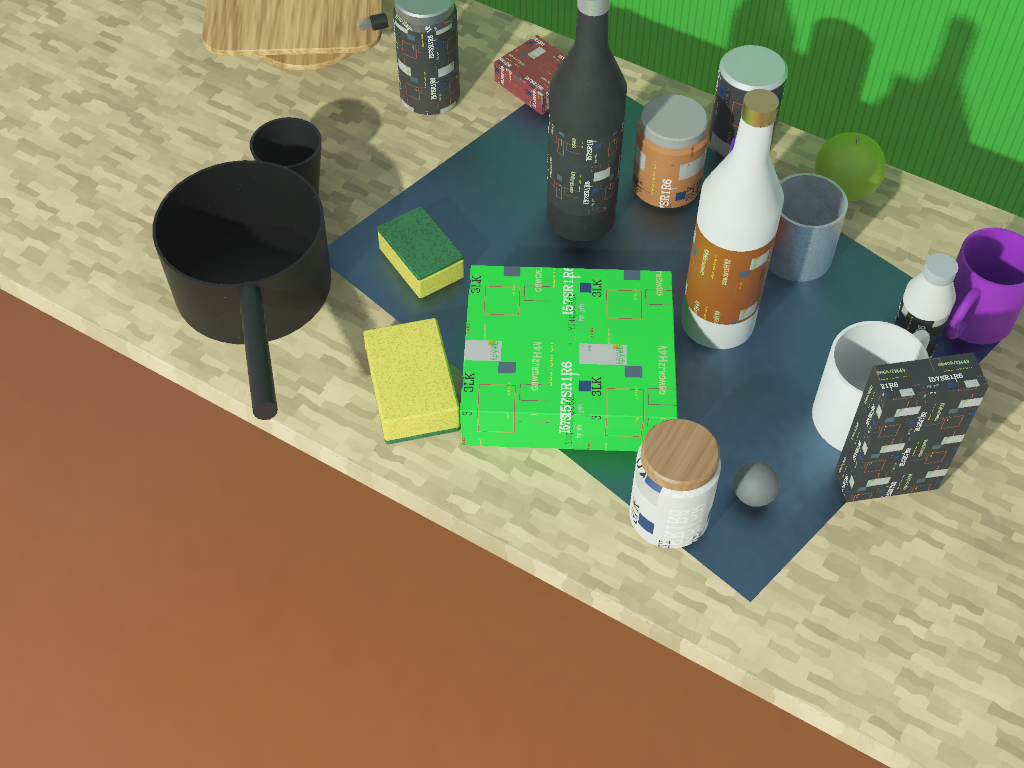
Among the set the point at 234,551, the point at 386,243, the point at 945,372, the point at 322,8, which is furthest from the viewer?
the point at 234,551

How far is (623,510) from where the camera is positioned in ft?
4.190

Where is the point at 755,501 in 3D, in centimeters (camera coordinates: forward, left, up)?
(125.5, -22.4, -10.8)

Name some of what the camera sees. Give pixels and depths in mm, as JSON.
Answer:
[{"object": "bottle", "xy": [929, 299], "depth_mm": 1290}, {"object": "ball", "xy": [756, 483], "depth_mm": 1248}]

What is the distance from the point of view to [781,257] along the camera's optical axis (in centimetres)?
142.1

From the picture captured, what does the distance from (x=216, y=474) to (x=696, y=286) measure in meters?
1.283

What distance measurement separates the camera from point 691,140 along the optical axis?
1419 millimetres

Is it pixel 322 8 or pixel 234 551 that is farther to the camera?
pixel 234 551

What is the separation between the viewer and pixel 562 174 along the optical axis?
1.401 m

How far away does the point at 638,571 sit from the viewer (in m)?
1.240

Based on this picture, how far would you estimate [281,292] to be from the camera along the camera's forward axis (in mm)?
1341

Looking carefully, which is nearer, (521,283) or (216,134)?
(521,283)

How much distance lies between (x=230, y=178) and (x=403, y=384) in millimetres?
307

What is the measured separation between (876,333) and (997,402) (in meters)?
0.158

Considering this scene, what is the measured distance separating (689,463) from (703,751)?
3.457 feet

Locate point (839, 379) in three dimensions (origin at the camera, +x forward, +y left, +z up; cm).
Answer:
(125.1, -30.0, 0.4)

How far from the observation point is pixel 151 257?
1459 mm

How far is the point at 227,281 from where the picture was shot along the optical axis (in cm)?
143.4
